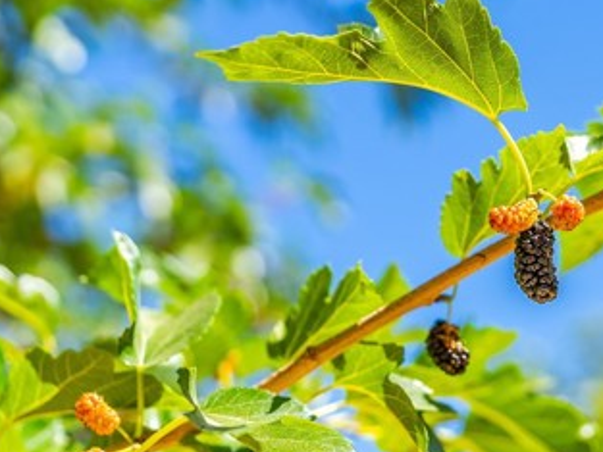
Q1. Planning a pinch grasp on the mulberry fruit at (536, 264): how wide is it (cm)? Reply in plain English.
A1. The span of the mulberry fruit at (536, 264) from edge to edge is 0.9 cm.

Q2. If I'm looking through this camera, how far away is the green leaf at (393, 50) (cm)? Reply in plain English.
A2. The green leaf at (393, 50) appears at a camera distance of 41.0 cm.

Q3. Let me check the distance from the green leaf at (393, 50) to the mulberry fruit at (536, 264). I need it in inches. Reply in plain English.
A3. Taking depth into account, the green leaf at (393, 50) and the mulberry fruit at (536, 264) are 2.4 in apart.

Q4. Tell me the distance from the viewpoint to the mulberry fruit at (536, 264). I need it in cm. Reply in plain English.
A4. The distance between the lens and the mulberry fruit at (536, 264) is 40.8 cm.

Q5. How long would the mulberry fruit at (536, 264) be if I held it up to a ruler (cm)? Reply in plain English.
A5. Measured end to end, the mulberry fruit at (536, 264) is approximately 1.9 cm.

